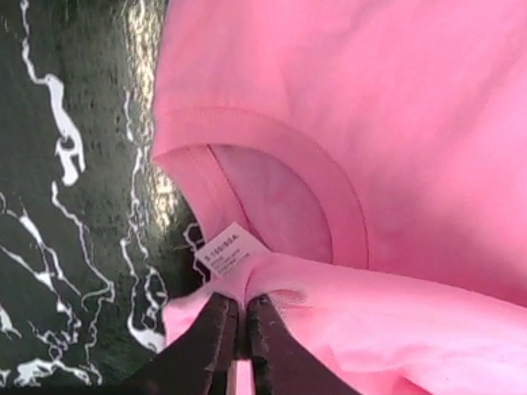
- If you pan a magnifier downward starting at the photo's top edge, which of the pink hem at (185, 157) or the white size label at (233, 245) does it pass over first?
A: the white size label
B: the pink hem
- B: the pink hem
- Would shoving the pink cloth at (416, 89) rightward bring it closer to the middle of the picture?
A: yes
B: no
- B: no
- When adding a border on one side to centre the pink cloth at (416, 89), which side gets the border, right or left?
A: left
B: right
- B: right
